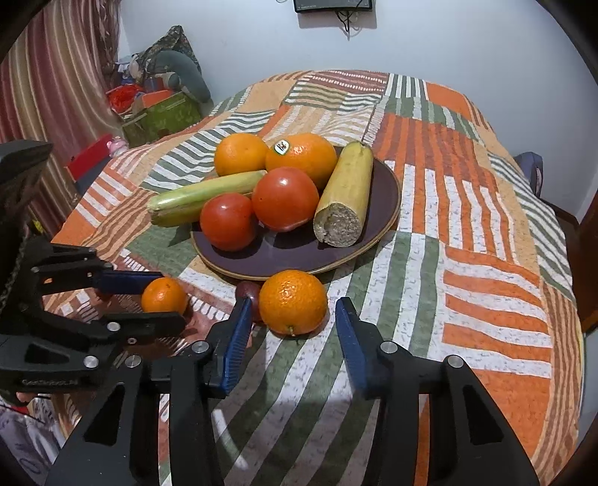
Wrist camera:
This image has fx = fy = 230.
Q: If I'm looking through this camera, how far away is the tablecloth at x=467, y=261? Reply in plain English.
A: About 14.1 cm.
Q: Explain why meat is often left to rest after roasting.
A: Resting lets the juices settle back through the meat, so less is lost when it is carved.
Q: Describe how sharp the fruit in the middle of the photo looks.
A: The fruit in the middle of the photo looks reasonably sharp and clear.
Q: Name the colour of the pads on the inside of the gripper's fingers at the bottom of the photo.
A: The pads on the inside of the gripper's fingers are blue.
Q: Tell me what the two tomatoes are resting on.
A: The two tomatoes are resting on a plate.
